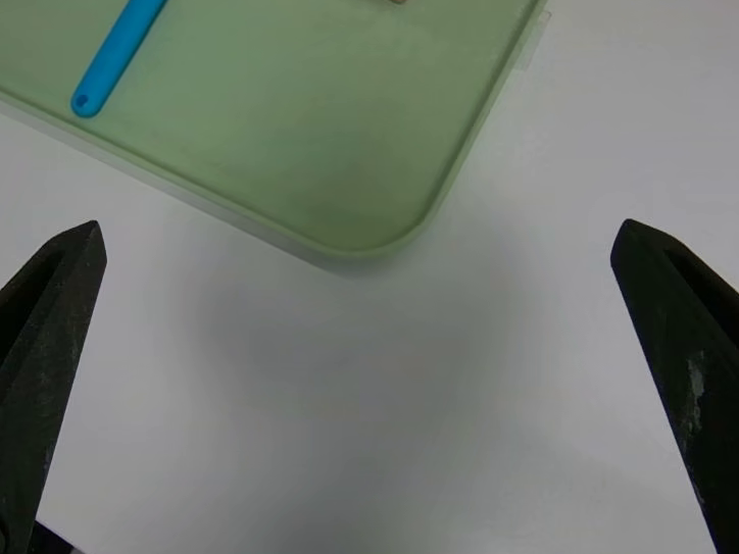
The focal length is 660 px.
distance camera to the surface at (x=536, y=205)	26.6 cm
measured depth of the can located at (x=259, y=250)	can not visible
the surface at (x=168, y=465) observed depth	24.8 cm
